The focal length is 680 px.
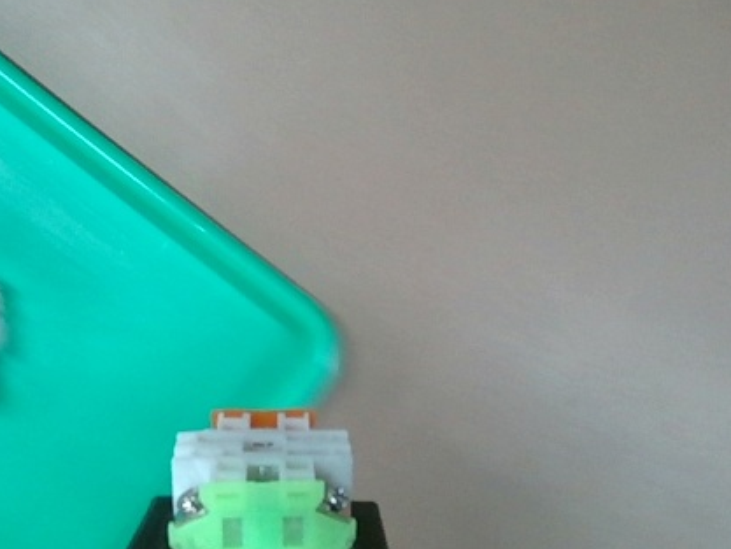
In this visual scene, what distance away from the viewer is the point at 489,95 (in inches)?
13.66

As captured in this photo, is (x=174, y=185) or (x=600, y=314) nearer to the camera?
(x=174, y=185)

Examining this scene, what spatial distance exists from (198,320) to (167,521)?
20.8 centimetres

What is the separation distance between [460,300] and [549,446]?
9.3 centimetres

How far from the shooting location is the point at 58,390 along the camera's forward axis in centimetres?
33.9

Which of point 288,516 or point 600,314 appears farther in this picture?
point 600,314

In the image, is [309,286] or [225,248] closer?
[225,248]

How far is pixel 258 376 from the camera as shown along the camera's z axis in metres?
0.34

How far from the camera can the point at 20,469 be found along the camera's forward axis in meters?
0.34

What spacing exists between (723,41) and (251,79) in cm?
23.4

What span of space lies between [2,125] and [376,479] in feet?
0.86

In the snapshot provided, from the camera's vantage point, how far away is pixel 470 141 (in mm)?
348

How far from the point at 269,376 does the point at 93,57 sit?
180 millimetres

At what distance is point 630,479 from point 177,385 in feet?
0.81

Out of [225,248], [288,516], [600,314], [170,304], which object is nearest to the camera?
[288,516]

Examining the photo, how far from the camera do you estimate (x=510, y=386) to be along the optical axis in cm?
36.2

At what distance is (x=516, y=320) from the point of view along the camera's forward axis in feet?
1.18

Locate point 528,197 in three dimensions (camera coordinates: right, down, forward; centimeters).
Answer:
(8.1, -3.8, 35.3)

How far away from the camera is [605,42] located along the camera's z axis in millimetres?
350

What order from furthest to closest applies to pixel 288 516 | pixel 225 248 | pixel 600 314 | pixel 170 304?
1. pixel 600 314
2. pixel 170 304
3. pixel 225 248
4. pixel 288 516

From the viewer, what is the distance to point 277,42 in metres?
0.34

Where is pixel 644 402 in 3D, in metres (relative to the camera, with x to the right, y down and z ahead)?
(0.147, 0.068, 0.369)

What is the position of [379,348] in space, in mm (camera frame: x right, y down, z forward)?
(7, 38, 353)
